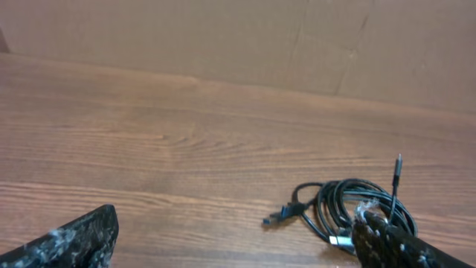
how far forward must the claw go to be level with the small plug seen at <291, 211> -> Approx. 152mm
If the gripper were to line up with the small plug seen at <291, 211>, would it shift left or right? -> Right
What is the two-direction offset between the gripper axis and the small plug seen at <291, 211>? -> Right by 65mm / down by 140mm
